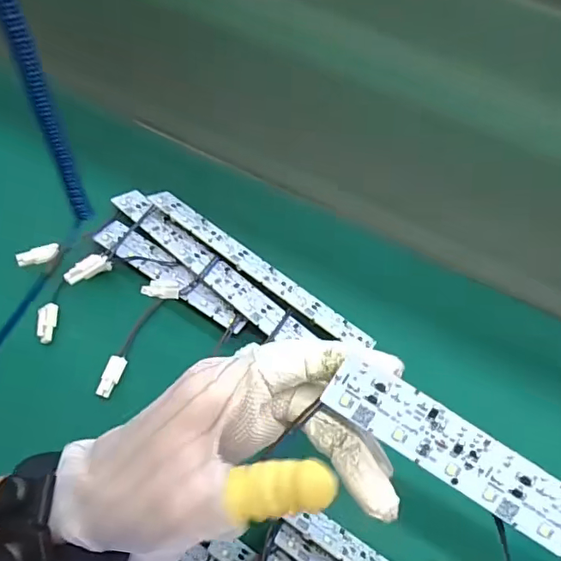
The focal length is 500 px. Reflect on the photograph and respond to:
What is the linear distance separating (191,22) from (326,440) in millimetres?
444

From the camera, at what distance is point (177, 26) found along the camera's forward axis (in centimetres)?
48.7

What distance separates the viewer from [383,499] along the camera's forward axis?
20.1 cm

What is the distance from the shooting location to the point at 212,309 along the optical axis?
34.2cm

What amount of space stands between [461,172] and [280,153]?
0.199 m

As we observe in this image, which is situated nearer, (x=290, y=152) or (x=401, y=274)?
(x=401, y=274)

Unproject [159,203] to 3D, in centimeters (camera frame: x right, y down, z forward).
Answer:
(-8.9, -5.7, 37.1)

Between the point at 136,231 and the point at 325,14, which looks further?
the point at 325,14

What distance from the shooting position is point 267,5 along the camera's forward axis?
0.533m

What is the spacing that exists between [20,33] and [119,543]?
8.13 inches

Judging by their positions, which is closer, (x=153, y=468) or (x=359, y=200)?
(x=153, y=468)

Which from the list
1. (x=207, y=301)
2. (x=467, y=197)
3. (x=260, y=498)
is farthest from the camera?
(x=467, y=197)

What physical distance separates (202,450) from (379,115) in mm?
471

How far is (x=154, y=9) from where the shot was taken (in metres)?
0.473

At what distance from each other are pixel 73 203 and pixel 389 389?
0.185m

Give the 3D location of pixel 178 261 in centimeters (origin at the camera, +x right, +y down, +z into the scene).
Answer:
(-7.2, -1.4, 35.7)

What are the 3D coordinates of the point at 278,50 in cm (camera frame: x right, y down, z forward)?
(-0.2, -24.7, 53.9)

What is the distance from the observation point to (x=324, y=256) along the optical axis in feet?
1.223

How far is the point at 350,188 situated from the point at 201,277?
0.278m

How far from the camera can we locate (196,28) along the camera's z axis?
498 millimetres

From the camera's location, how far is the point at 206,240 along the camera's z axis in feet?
1.168

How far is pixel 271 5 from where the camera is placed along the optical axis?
535 millimetres

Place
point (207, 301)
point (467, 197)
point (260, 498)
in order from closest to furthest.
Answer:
1. point (260, 498)
2. point (207, 301)
3. point (467, 197)
